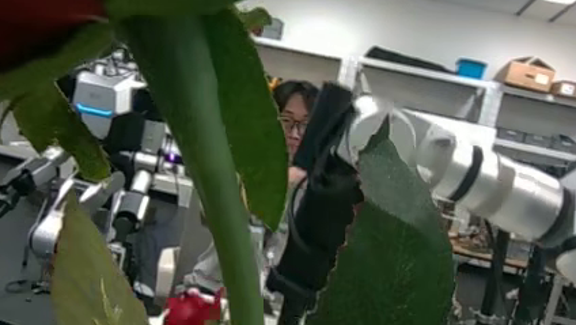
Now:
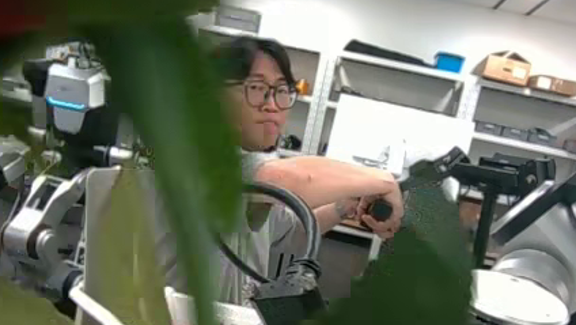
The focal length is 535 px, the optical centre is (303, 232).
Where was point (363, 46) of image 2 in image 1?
[384, 53]
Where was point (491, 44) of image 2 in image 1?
[511, 50]
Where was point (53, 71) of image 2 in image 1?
[82, 78]
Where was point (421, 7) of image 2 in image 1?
[443, 14]
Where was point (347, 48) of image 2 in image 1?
[368, 54]
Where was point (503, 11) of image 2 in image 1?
[525, 17]
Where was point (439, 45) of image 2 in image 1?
[459, 51]
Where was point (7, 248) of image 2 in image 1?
[35, 250]
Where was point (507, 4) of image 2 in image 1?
[530, 11]
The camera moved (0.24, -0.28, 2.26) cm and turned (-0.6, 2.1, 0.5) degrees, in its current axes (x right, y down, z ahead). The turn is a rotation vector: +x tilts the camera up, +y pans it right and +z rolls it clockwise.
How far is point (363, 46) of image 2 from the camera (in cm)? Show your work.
Same point in image 1: (384, 53)
Lens distortion: small
With the camera's turn undone = (384, 53) rotated by (0.6, -2.1, -0.5) degrees = (363, 47)
Shift in y = 47 - 46 = 1 px, too small to triangulate
Depth ≈ 550.0 cm
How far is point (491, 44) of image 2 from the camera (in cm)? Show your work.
Same point in image 1: (511, 50)
Lens distortion: small
With the camera's turn undone = (511, 50) rotated by (0.6, -2.1, -0.5) degrees = (488, 45)
Shift in x = 488 - 491 = -3 px, too small to triangulate
Depth ≈ 531.7 cm
